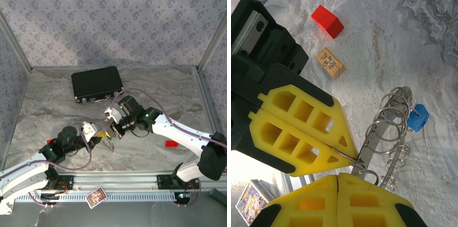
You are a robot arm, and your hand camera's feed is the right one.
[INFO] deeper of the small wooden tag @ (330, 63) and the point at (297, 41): The point at (297, 41).
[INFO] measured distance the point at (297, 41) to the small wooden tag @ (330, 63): 12.7 centimetres.
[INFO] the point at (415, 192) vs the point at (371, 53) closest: The point at (415, 192).
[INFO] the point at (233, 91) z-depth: 9.4 centimetres.
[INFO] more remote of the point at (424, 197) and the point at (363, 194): The point at (424, 197).
